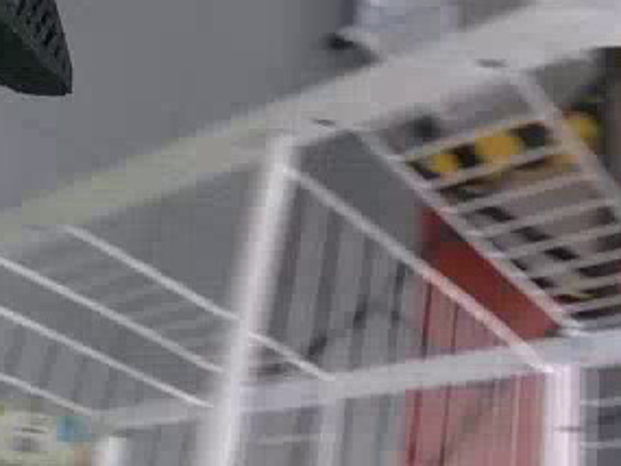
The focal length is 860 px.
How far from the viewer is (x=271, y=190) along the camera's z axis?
355 millimetres

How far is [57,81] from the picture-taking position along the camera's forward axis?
0.517ft

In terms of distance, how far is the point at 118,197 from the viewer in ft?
1.455

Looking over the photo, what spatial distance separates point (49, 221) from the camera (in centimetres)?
47.3

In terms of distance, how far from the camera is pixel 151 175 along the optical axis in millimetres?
428

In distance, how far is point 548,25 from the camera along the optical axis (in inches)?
11.59
